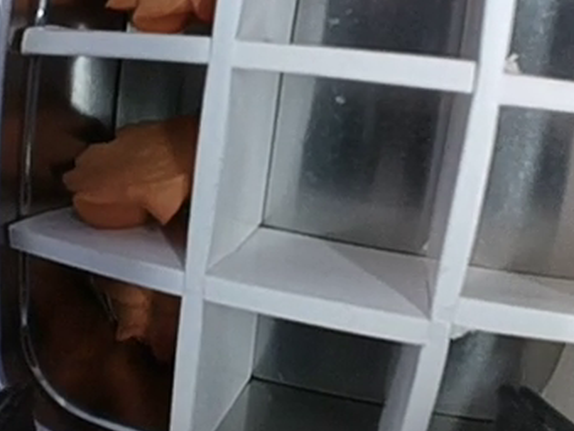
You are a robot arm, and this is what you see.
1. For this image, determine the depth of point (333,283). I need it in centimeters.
11.2cm.
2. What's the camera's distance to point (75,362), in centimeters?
Estimated at 13.2cm.
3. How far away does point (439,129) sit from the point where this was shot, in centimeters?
Approximately 13.8cm.
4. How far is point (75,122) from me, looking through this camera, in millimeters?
Roughly 131mm from the viewpoint.
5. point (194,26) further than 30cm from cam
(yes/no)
No
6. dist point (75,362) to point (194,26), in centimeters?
Looks like 8.4cm.
